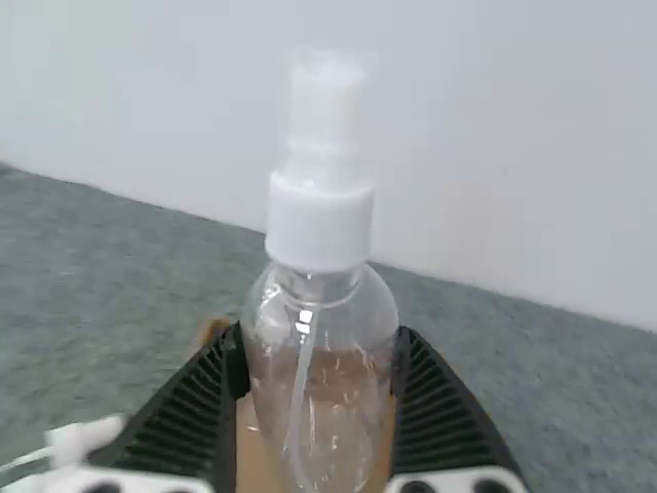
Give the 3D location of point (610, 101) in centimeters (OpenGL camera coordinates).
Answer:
(25.5, 13.6, -43.4)

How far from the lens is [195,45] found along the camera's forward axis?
483mm

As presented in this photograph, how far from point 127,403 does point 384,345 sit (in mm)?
349

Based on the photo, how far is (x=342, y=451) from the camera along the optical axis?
13.2 centimetres

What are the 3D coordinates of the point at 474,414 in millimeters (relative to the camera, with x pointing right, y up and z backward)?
(28, -34, -95)

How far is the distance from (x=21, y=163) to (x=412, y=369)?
703mm

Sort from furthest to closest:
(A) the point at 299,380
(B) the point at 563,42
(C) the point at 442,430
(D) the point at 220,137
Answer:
(D) the point at 220,137, (B) the point at 563,42, (A) the point at 299,380, (C) the point at 442,430

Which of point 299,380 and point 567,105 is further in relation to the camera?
point 567,105

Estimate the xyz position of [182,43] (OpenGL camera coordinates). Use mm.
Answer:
(-161, 212, -484)

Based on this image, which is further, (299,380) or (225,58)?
(225,58)

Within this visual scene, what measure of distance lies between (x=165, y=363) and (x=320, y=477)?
0.347 m

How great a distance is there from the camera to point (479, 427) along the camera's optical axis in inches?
3.55

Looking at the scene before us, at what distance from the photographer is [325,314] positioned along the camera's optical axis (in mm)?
124

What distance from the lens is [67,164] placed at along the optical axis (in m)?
0.621

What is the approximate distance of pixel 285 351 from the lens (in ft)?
0.411

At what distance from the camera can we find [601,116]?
0.445m

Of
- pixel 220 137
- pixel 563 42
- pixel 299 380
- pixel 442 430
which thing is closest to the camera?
pixel 442 430

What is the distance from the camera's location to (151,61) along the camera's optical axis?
50.5 cm

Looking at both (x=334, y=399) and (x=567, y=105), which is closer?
(x=334, y=399)

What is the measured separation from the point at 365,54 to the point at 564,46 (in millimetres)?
178

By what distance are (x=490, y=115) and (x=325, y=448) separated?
1.392 ft

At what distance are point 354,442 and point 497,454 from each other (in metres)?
0.058

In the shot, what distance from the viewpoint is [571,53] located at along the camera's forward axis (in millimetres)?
412
